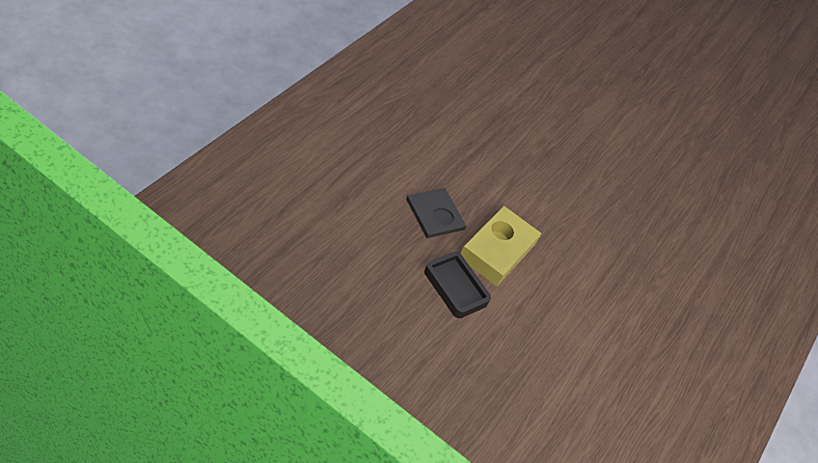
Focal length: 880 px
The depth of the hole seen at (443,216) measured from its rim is 0.4 cm.
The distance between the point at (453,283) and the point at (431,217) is 9.5 cm.
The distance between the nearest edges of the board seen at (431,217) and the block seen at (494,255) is 1.9 cm.
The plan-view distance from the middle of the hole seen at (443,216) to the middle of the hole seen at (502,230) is 7.3 cm.
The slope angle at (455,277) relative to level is 0°.
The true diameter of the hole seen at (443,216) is 2.7 cm.
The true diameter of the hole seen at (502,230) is 2.9 cm.
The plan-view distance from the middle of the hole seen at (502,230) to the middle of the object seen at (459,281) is 9.5 cm.
